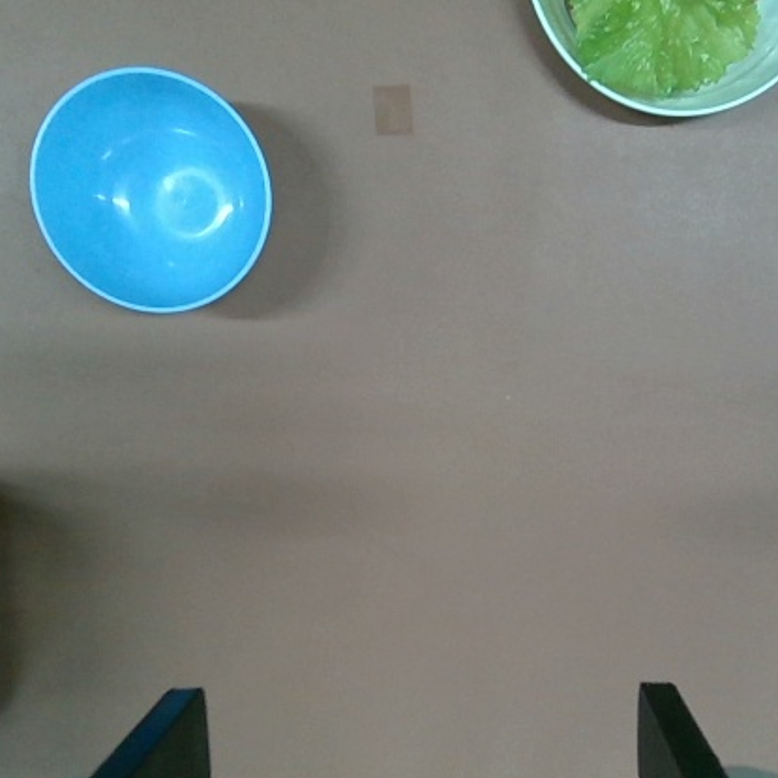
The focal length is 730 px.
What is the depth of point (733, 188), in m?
0.48
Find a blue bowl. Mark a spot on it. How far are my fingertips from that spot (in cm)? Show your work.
Where the fingertips would meet: at (427, 698), depth: about 16.4 cm
Blue bowl: at (149, 171), depth: about 45.0 cm
Forward = object depth - fingertip depth = 45.0 - 16.4 = 28.6 cm
Right of the fingertips: about -19.1 cm
Down from the fingertips: about -22.0 cm
Straight-line distance = sqrt(forward^2 + right^2 + down^2) = sqrt(28.6^2 + (-19.1)^2 + (-22.0)^2) = 40.8 cm
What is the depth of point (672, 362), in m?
0.51
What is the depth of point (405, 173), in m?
0.47
